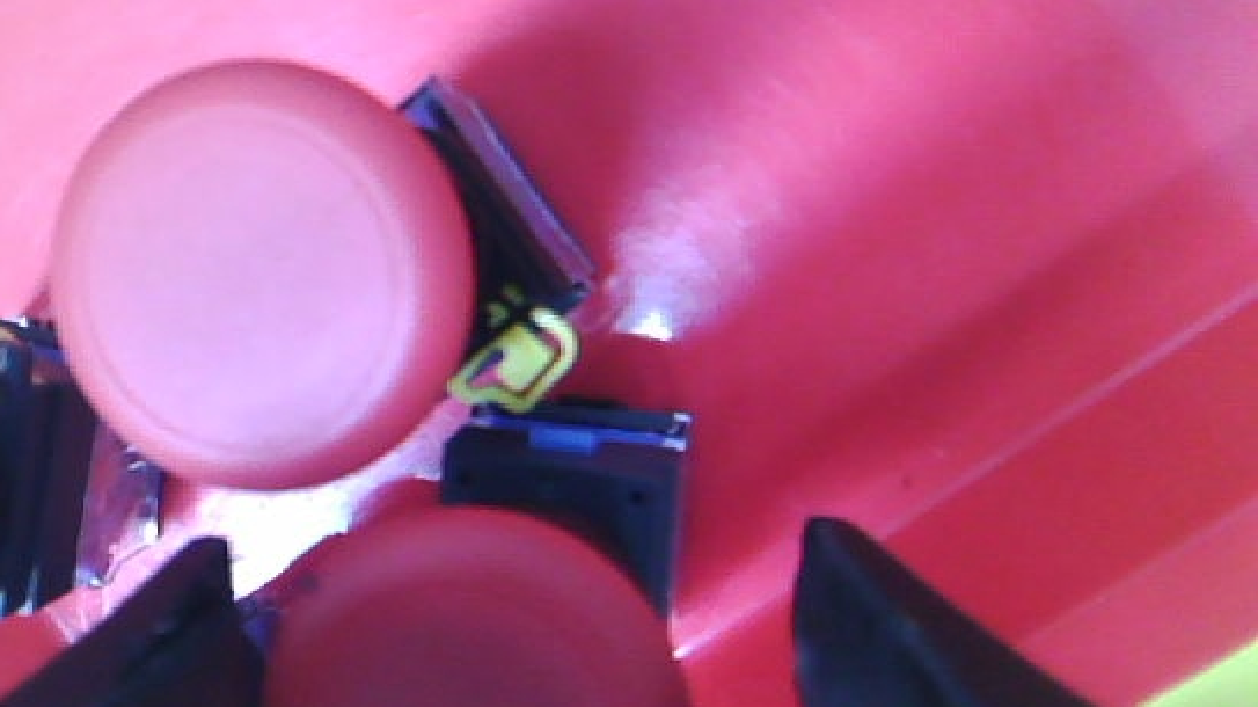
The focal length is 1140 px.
Exceeds 2 cm in width: the red button at pixel <267, 263>?
Yep
At what distance from the camera does the red button at pixel <267, 263> appear?
9.8 cm
